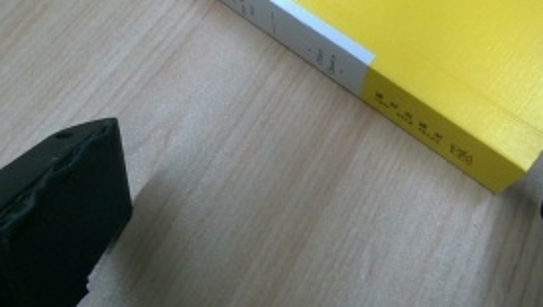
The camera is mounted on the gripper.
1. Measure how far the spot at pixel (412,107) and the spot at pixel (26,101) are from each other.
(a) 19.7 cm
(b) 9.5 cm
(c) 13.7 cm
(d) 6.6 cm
b
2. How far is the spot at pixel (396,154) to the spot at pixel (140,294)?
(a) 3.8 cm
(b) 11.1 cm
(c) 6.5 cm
c
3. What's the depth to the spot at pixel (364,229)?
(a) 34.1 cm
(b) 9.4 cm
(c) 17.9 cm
b
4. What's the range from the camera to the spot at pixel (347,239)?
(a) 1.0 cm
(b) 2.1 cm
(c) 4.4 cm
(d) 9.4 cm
d
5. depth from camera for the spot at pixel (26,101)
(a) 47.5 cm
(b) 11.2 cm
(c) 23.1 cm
b
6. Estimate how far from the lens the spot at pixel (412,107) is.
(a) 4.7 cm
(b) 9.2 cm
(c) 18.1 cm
b
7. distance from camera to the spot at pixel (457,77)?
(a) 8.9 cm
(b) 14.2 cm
a
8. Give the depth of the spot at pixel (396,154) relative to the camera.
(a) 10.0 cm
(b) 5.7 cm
a
